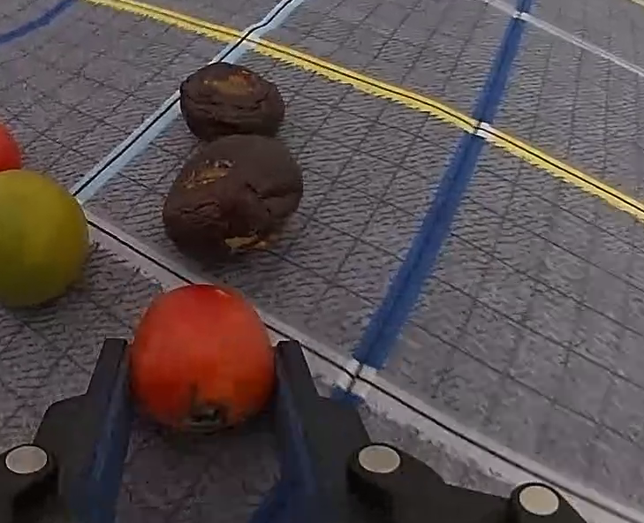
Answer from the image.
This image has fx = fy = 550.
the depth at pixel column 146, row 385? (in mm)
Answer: 106 millimeters.
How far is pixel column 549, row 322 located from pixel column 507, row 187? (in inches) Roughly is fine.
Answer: 2 inches.
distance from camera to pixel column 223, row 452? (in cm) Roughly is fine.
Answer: 12 centimeters.
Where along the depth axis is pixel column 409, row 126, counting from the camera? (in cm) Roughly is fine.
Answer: 19 centimeters.
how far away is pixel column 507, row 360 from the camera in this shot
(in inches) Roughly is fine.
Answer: 6 inches.
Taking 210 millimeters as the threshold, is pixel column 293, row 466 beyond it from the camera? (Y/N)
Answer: N.
